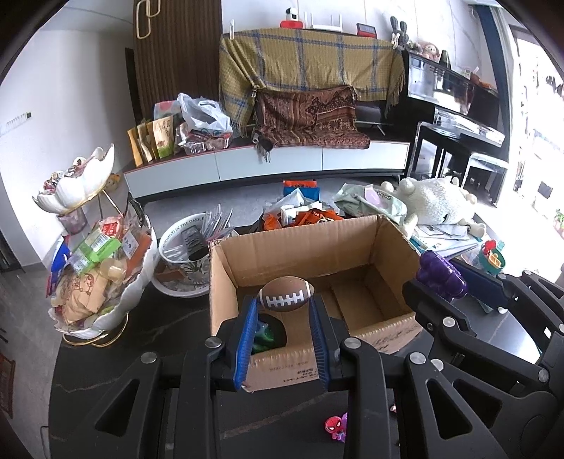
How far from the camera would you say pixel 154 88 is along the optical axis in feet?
3.521

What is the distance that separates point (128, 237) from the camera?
1.007 feet

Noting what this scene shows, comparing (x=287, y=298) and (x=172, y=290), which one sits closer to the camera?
(x=287, y=298)

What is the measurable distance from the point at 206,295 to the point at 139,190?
1.263 metres

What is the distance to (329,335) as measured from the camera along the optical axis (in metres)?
0.084

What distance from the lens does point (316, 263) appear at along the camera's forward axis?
286 mm

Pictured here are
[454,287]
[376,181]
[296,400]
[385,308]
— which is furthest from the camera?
[376,181]

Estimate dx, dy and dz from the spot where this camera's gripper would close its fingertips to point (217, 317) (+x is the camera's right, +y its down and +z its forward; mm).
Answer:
(-59, 32, 55)

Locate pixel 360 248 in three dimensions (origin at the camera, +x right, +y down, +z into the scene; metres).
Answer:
(0.109, 0.004, 0.289)

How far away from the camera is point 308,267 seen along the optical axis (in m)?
0.287

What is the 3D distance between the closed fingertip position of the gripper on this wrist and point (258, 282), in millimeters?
156

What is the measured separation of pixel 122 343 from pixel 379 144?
5.141ft

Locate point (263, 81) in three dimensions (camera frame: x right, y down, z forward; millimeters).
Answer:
(-118, -1021, 1075)

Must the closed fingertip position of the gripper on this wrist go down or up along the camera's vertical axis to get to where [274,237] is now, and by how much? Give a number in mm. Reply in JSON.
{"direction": "up", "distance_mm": 44}

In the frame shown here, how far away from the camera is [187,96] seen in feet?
3.422

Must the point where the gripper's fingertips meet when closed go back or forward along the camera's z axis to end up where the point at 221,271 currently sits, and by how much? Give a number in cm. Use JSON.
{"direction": "forward", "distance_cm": 11.6}

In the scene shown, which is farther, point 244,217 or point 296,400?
point 244,217

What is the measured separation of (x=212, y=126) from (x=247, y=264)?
3.930 feet

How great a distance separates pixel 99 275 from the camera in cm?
25.2

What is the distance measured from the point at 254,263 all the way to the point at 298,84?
4.431 ft

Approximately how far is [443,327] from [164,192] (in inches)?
59.48

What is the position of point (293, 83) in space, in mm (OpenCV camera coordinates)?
(68, -1029, 1104)

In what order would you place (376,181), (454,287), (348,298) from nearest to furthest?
(454,287)
(348,298)
(376,181)

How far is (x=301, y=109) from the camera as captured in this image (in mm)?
1234

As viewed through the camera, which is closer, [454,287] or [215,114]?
[454,287]

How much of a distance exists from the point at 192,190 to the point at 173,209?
0.255 meters

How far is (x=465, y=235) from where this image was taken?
401 millimetres
